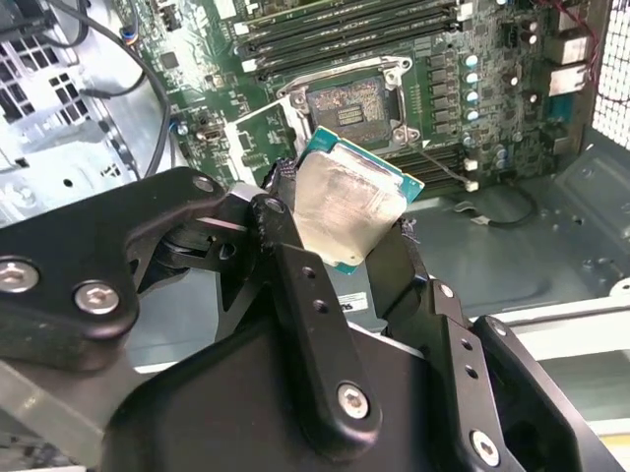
The estimated depth of the surface at (504, 196) from the camera is 32.6 cm.
Of the two, the surface at (240, 206) and the surface at (569, 48), the one nearest the camera is the surface at (240, 206).
The direct distance between the surface at (504, 196) and the surface at (127, 386) works out to 33.1 cm.
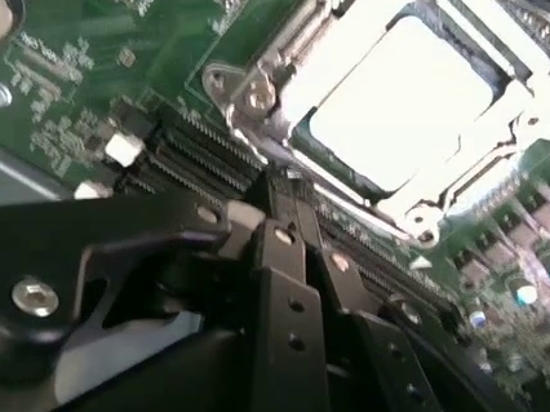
The estimated depth of the surface at (233, 52) from the camera is 15.3 cm.
Of the two, the surface at (240, 57) and the surface at (224, 271), the one nearest the camera is the surface at (224, 271).
The direct distance between the surface at (533, 397) and the surface at (240, 57) works out to 19.6 cm.
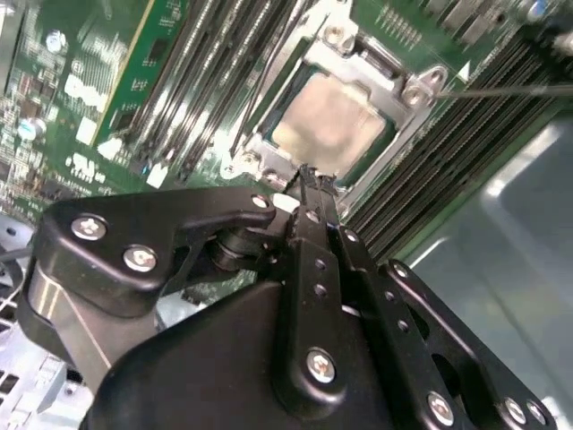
The estimated depth of the surface at (475, 396) from the camera is 8.6 cm.
Of the two, the surface at (450, 149) and the surface at (133, 76), the one nearest the camera is the surface at (133, 76).
The direct distance between the surface at (450, 149) and the surface at (367, 162) works out to 4.2 cm.
